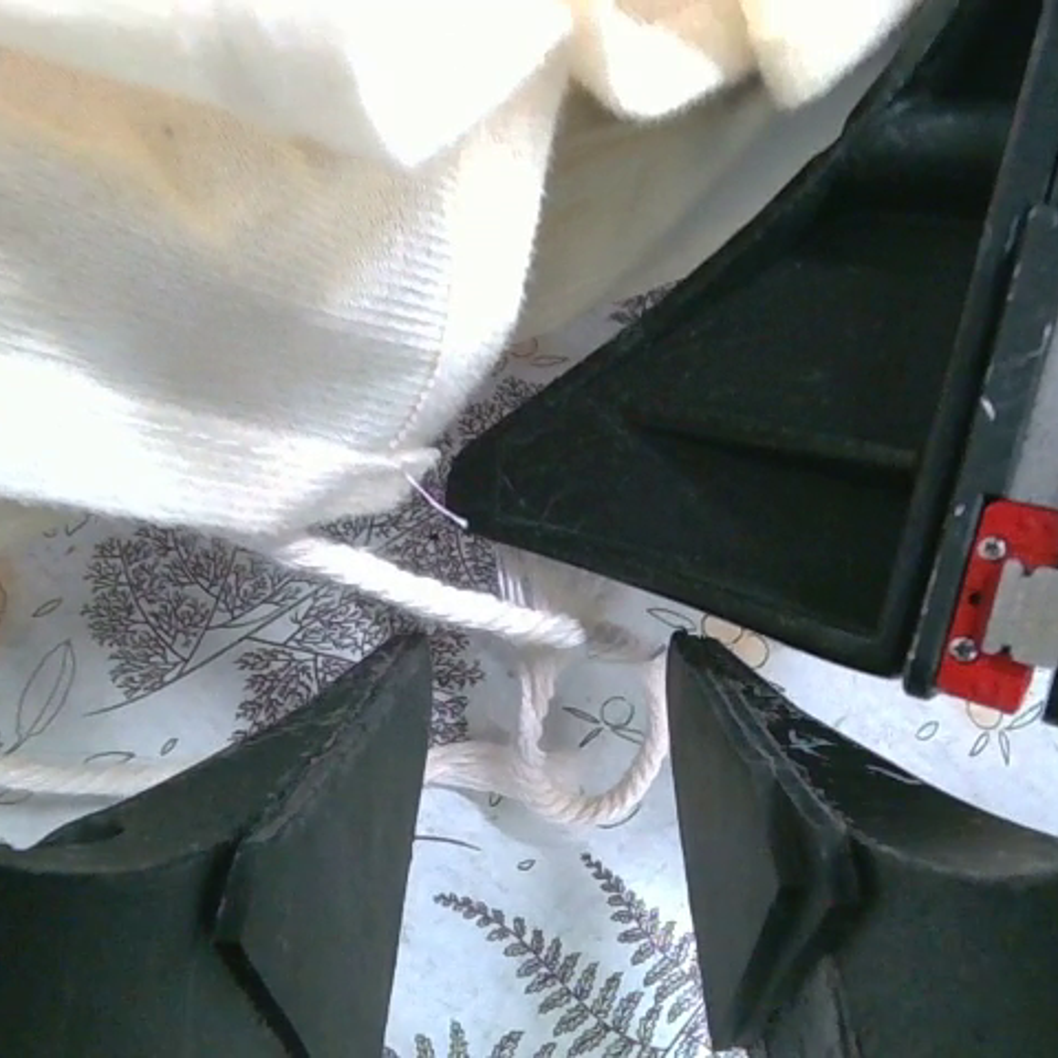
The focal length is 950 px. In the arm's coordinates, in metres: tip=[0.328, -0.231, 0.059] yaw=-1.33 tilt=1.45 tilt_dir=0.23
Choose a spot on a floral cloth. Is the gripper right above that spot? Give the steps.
Floral cloth: at (122, 644)
Spot straight below the gripper: (528, 754)
Error right in the picture ≈ -0.084 m
Error up in the picture ≈ 0.021 m
Picture right, in the arm's axes = (cos(yaw), sin(yaw)) = (cos(-1.33), sin(-1.33)) = (0.238, -0.971)
Picture up, in the arm's axes = (-sin(yaw), cos(yaw)) = (0.971, 0.238)
Move = error right · picture right + error up · picture up = -0.084 · (0.238, -0.971) + 0.021 · (0.971, 0.238) = (0.000, 0.087) m
New position = tip + move = (0.328, -0.231) + (0.000, 0.087) = (0.328, -0.144) m
Distance to move = √(0.000² + 0.087²) = 0.087 m
Lined up (within 0.02 m)? 0.087 ≥ 0.02, so no
